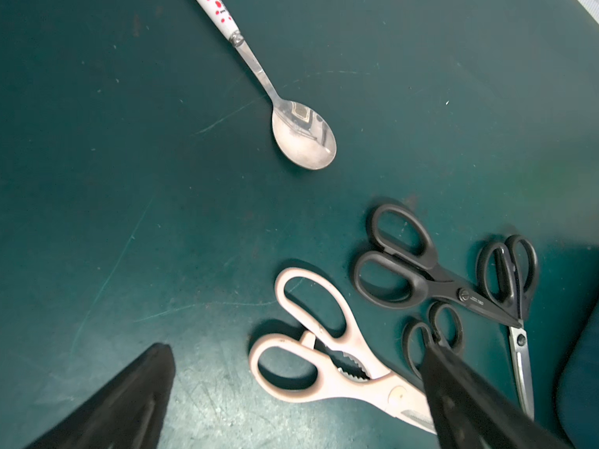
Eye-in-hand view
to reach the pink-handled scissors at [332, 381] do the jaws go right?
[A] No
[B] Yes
B
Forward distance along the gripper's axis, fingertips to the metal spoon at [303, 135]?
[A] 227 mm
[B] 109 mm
B
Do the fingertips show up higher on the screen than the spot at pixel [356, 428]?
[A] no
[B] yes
B
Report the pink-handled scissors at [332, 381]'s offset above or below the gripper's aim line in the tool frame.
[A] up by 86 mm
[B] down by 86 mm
B
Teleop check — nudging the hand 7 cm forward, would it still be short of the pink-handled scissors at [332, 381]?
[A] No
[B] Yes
A
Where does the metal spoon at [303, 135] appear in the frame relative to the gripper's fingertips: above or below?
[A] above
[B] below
A
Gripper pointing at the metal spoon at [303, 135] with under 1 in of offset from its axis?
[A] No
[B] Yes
A
